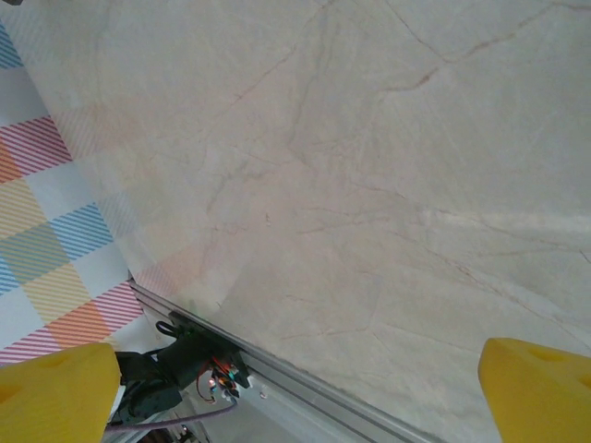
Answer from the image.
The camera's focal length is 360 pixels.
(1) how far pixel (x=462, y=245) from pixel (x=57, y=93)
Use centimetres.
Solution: It's about 58 cm.
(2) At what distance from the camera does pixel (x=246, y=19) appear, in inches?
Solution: It's 8 in away.
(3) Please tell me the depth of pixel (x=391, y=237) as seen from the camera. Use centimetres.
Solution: I'd estimate 20 cm.
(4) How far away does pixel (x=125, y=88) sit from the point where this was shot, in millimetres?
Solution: Around 352 mm.
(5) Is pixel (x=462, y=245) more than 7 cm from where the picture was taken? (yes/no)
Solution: Yes
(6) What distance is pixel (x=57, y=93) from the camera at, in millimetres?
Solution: About 521 mm from the camera.
